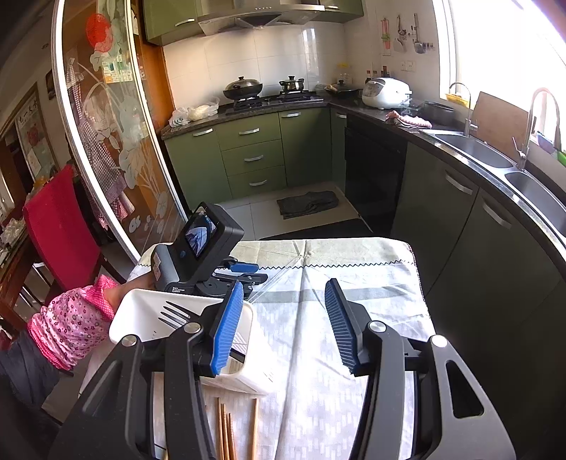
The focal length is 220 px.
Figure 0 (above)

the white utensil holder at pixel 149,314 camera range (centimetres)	18.6
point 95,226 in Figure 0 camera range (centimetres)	156.3
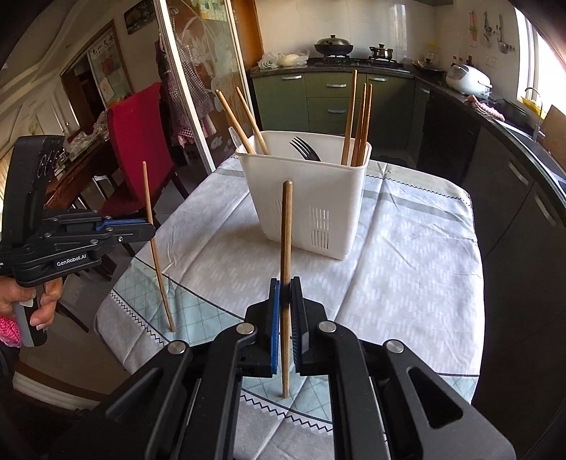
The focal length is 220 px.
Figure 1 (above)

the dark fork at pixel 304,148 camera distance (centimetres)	24.4
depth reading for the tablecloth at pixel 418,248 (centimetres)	28.9
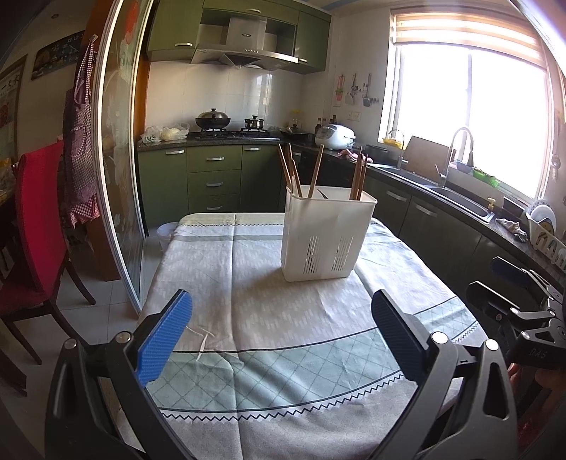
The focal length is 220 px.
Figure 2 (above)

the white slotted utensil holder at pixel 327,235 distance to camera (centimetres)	33.4
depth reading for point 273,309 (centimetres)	31.6
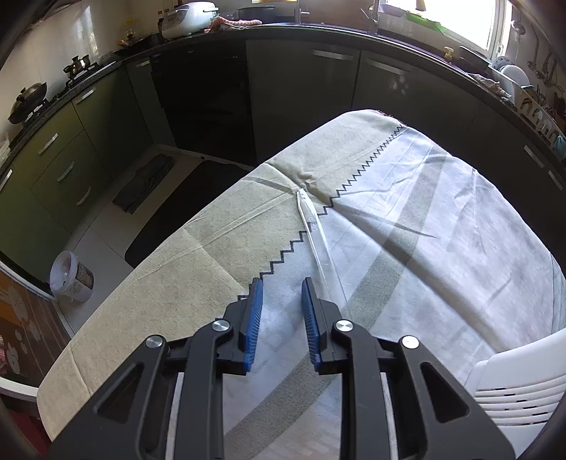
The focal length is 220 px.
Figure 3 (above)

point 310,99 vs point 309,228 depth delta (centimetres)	50.4
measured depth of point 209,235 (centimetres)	14.8
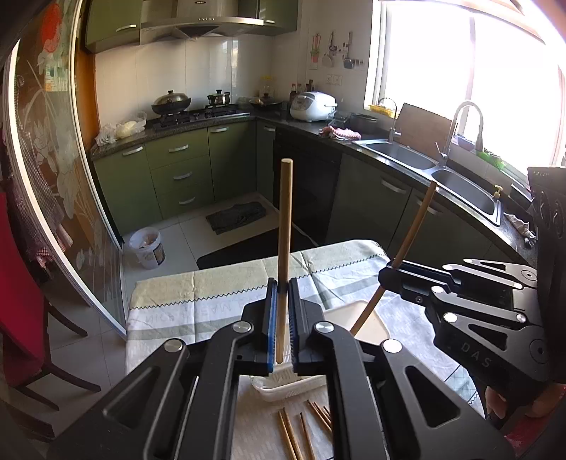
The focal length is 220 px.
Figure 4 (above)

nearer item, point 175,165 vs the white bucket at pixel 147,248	white bucket at pixel 147,248
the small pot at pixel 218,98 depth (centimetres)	147.0
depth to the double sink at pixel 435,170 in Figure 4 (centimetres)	83.5
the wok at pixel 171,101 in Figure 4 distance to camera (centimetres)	120.7
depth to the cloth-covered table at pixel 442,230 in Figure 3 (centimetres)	14.8
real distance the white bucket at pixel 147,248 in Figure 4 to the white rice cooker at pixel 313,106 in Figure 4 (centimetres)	140.3
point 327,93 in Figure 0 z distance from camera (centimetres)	159.6
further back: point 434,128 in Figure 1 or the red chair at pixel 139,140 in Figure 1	point 434,128 in Figure 1
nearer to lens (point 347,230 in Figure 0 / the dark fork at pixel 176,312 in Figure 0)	dark fork at pixel 176,312 in Figure 0
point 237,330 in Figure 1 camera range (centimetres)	7.7
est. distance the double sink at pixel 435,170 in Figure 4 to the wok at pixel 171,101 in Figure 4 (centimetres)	169.7
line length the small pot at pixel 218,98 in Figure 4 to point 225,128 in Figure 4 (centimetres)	34.2
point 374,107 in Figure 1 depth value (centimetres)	137.5
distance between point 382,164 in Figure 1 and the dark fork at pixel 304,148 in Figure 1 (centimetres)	28.5
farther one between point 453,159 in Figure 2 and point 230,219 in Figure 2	point 453,159 in Figure 2
